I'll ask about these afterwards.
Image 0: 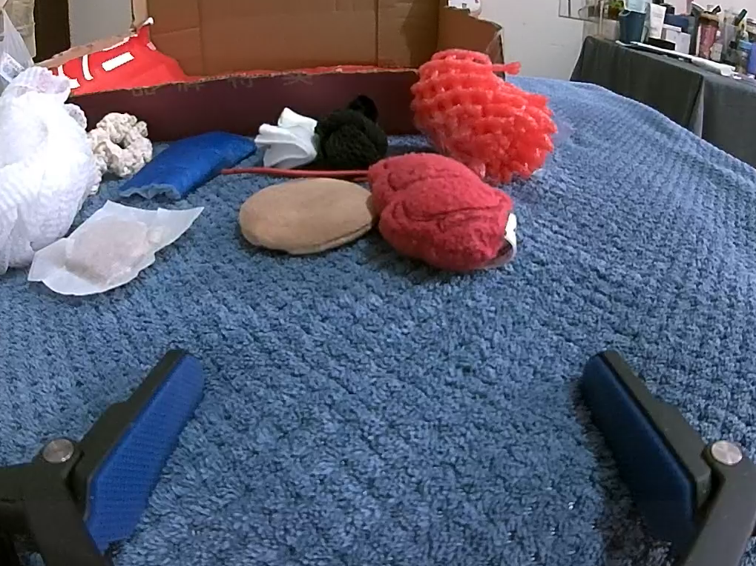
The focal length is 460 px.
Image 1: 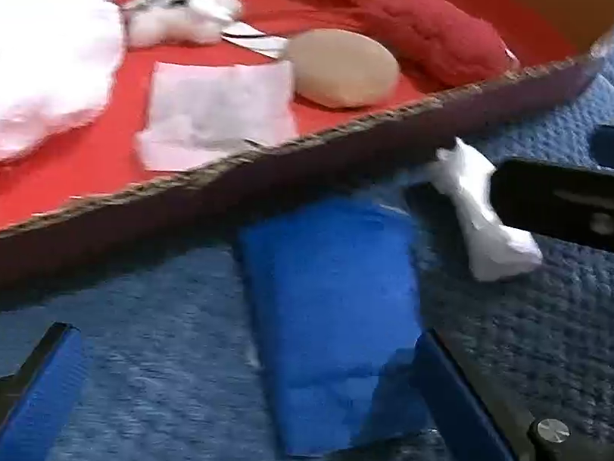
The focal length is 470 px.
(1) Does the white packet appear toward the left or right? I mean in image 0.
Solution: Left
